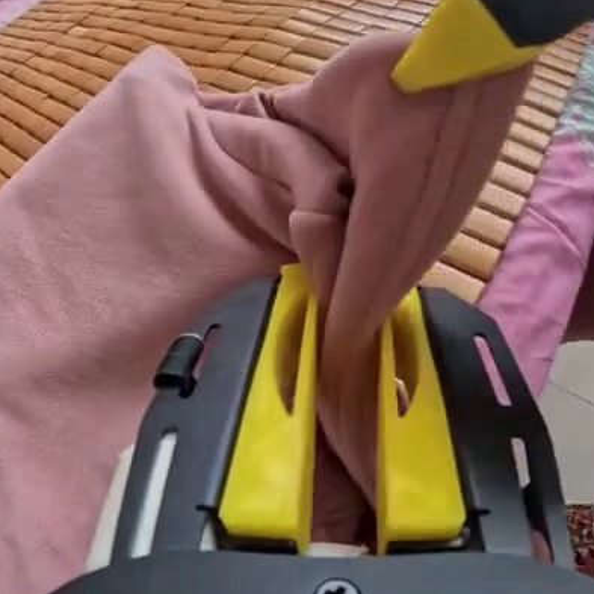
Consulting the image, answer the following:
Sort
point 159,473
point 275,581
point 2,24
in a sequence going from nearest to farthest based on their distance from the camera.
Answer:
point 275,581
point 159,473
point 2,24

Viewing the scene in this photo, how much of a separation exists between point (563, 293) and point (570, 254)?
0.129ft

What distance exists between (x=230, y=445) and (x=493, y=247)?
0.28 metres

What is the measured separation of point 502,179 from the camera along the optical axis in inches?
12.57

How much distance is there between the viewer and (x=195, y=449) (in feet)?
0.25

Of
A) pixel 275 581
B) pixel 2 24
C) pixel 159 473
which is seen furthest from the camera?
pixel 2 24

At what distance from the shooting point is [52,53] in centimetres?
57.3

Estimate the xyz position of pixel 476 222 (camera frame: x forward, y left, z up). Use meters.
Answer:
(0.301, -0.136, 0.056)

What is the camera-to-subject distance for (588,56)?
0.40 metres

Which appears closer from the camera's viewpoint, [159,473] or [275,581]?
[275,581]

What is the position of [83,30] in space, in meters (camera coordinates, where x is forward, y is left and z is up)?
(0.592, 0.377, 0.437)

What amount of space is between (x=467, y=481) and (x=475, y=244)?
0.26 meters

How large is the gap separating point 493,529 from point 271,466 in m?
0.04

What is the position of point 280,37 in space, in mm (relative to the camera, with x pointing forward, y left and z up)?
(475, 28, 324)

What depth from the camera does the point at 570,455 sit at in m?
0.77

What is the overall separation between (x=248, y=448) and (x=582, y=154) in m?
0.42

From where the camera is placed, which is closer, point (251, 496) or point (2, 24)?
point (251, 496)

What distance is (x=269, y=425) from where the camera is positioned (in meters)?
0.08

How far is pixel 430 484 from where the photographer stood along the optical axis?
0.221 ft

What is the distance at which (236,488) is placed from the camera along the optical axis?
0.07 m

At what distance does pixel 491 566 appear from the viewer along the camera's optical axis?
49 millimetres
